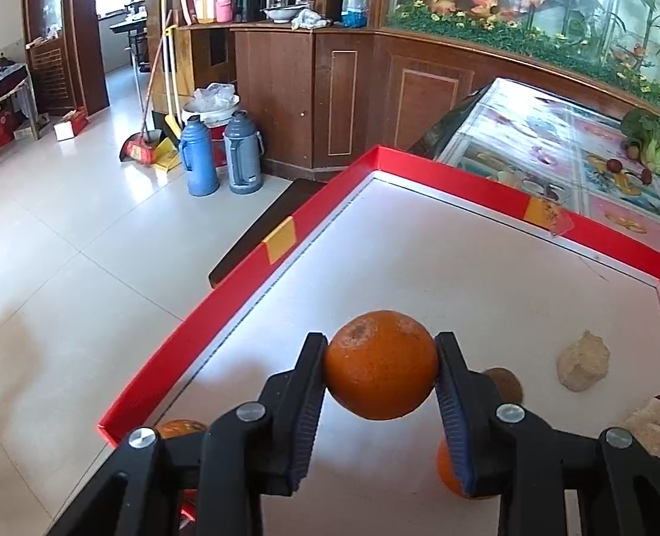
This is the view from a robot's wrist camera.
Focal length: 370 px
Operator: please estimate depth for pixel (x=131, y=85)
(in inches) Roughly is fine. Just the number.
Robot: 121
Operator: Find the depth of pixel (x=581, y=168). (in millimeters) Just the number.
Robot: 357
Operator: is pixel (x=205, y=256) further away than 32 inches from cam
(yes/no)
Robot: Yes.
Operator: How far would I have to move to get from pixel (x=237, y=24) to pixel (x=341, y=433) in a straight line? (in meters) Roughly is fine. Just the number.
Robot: 1.59
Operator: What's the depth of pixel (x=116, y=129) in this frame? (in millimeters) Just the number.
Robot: 2258
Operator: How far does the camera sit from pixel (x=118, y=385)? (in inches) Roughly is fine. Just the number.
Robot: 36
